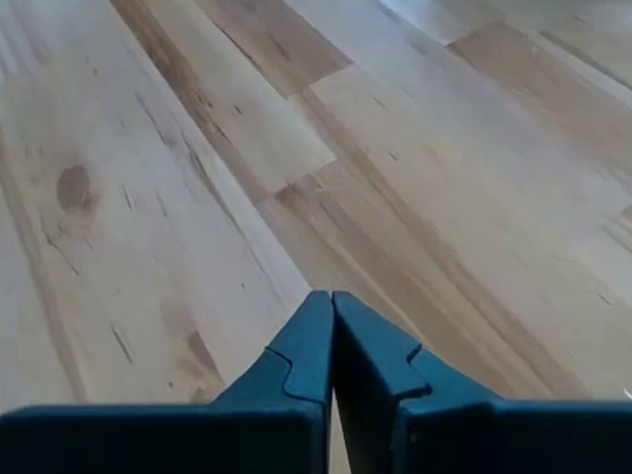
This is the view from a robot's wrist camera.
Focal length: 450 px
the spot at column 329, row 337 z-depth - 8 centimetres
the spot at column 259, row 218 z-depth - 19 centimetres
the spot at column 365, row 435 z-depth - 8 centimetres
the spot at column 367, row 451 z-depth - 8 centimetres
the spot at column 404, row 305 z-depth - 17 centimetres
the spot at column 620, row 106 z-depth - 21 centimetres
